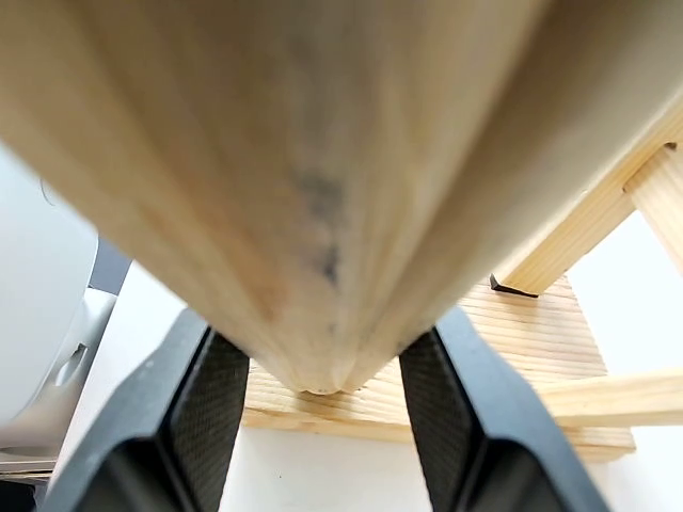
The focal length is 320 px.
From where this photo was taken, how far away is point [58, 482]? Round it. Don't use digits.
Five centimetres.
At what distance from the camera does point [117, 225] appear? Round it. Don't use digits.
Four centimetres.
What's the distance to point [284, 458] from the camera position? Round it. Don't use digits.
Eighteen centimetres.
Determine the distance from point [512, 72] to point [618, 206]. Round it. Don't use digits.
Twenty centimetres.
Could you figure out which of point [618, 206] and point [512, 72] is farther away?
Point [618, 206].
Guess how far point [177, 372] is from the lens. Round it. Don't use digits.
Six centimetres.
Find the distance between point [560, 209] and the camera. Round it. Don't use digits.
Four centimetres.
